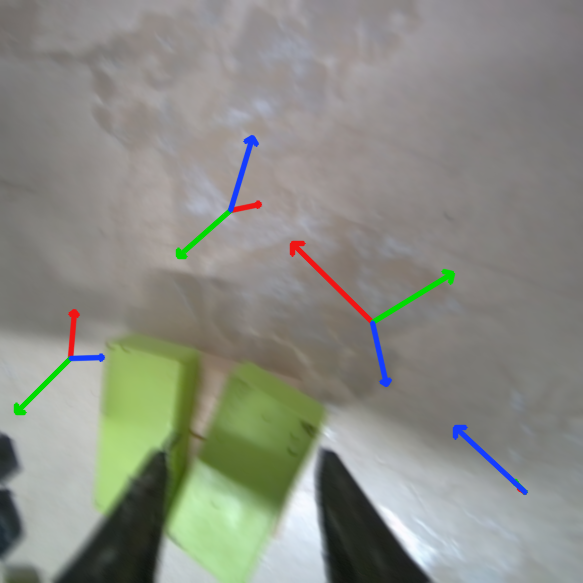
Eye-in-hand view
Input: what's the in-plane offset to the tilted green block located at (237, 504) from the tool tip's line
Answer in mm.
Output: left 1, down 13
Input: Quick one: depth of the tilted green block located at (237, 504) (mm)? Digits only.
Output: 100
